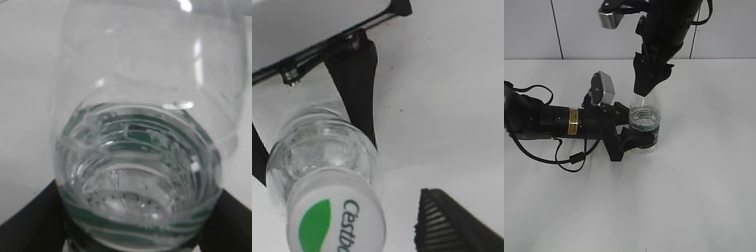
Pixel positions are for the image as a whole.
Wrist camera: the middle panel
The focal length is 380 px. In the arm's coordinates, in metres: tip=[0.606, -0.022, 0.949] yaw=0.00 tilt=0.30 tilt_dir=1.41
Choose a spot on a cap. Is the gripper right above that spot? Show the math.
Cap: at (336, 239)
Spot straight below the gripper: (327, 219)
Error right in the image ~ 0.002 m
Error up in the image ~ -0.004 m
Image right, in the arm's axes = (cos(yaw), sin(yaw)) = (cos(0.00), sin(0.00)) = (1.000, 0.000)
Image up, in the arm's axes = (-sin(yaw), cos(yaw)) = (0.000, 1.000)
Move = error right * image right + error up * image up = 0.002 * (1.000, 0.000) + (-0.004) * (0.000, 1.000) = (0.002, -0.004) m
New position = tip + move = (0.606, -0.022) + (0.002, -0.004) = (0.608, -0.026) m
Length of the move = sqrt(0.002**2 + (-0.004)**2) = 0.004 m
Lined up (within 0.02 m)? 0.004 < 0.02, so yes
